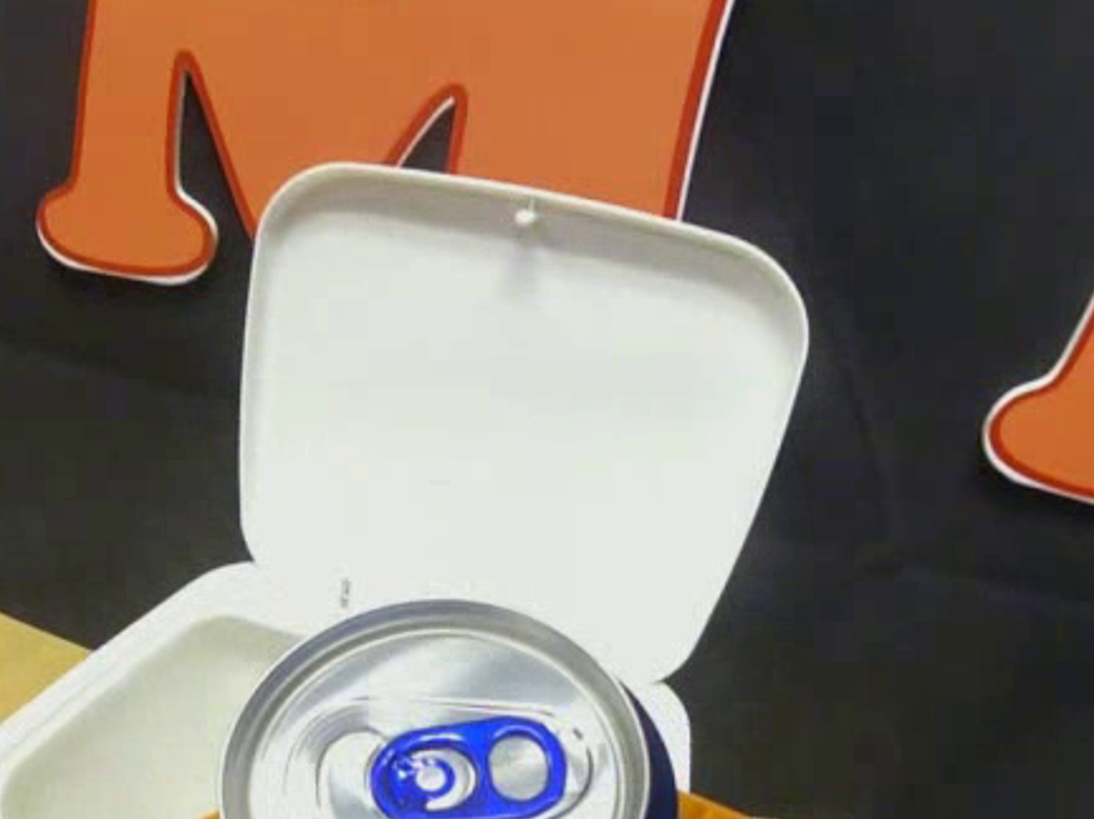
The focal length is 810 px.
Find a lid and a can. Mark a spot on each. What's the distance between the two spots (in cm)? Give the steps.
Lid: at (521, 347), depth ≈ 26.7 cm
Can: at (443, 802), depth ≈ 10.5 cm
Offset in the image plane ≈ 10.0 cm
Depth offset = 26.7 - 10.5 = 16.2 cm
Distance = √(offset in the image plane² + depth offset²) = √(10.0² + 16.2²) = 19.0 cm
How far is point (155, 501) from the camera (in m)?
0.488
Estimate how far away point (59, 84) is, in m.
0.340
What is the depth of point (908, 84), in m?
0.265
